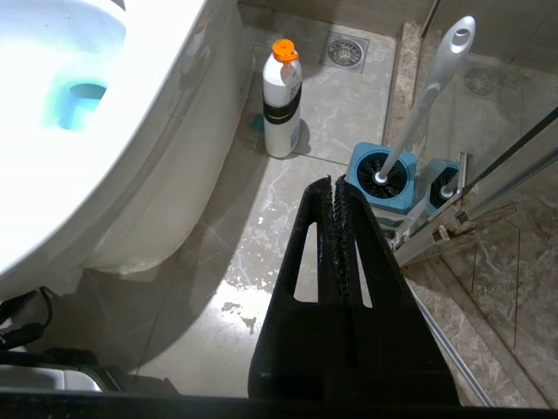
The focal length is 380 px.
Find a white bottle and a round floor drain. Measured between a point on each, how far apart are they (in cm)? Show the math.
White bottle: pixel (283, 73), depth ≈ 51.8 cm
Round floor drain: pixel (344, 50), depth ≈ 82.7 cm
Gap across the image ≈ 21.0 cm
Depth gap = 82.7 − 51.8 = 30.9 cm
Straight-line distance = √(gap across the image² + depth gap²) = √(21.0² + 30.9²) = 37.4 cm
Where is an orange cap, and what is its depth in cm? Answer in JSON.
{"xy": [283, 47], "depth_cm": 49.9}
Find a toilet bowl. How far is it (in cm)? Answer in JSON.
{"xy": [83, 93], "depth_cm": 53.2}
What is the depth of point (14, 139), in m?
0.478
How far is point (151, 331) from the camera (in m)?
0.612
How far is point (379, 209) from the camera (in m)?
0.547
